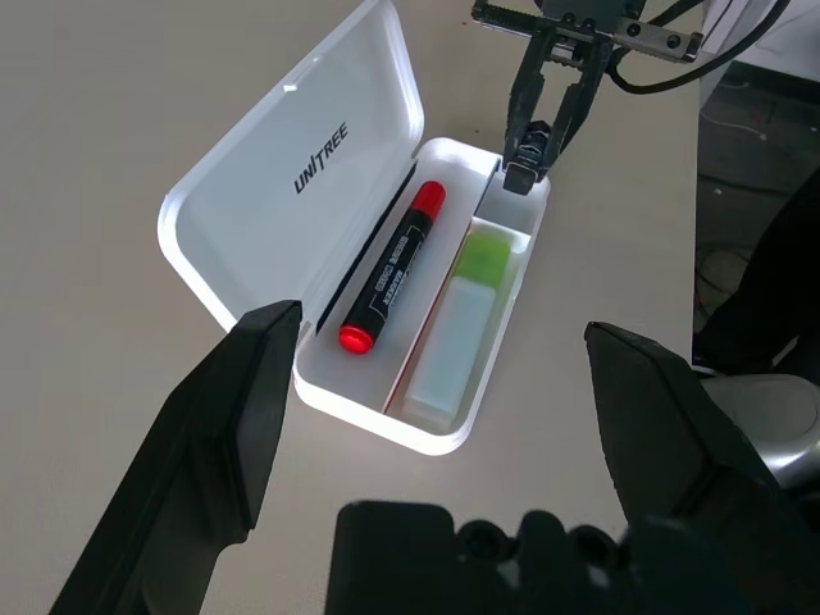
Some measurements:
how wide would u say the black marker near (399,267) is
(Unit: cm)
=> 1.6
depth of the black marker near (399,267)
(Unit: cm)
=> 26.6
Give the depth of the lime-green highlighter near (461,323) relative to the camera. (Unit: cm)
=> 25.9
